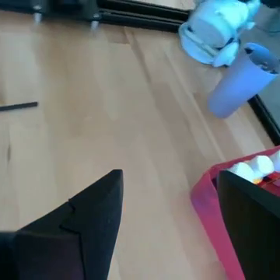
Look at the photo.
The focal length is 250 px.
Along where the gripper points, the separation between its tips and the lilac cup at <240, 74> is 338 millimeters.
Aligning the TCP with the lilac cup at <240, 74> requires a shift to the right.
